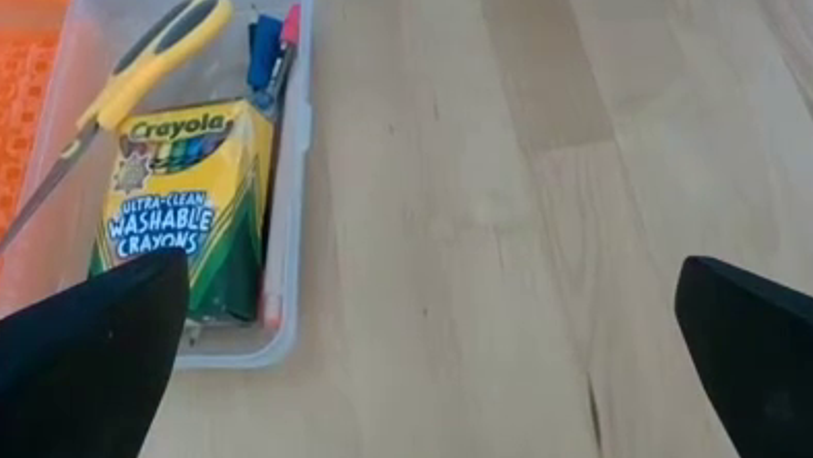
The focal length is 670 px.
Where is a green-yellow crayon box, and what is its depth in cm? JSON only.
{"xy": [178, 207], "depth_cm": 29.1}
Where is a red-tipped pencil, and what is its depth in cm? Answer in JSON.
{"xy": [287, 21], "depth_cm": 35.6}
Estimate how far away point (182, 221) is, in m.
0.288
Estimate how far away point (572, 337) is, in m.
0.288
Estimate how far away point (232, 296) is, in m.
0.281
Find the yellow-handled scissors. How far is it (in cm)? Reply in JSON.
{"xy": [151, 48], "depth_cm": 34.7}
